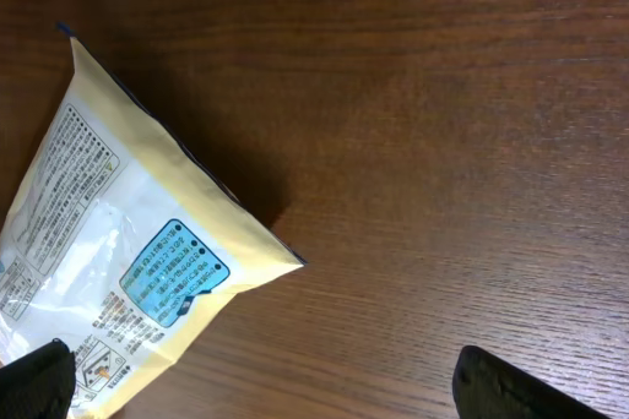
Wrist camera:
- After going 6 centimetres forward, am I still short of the bag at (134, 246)? Answer in JSON.
- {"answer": true}
- How far to the left or right of where the gripper is pointing is the bag in cm? Answer in JSON. Count right as positive.
- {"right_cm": -5.8}
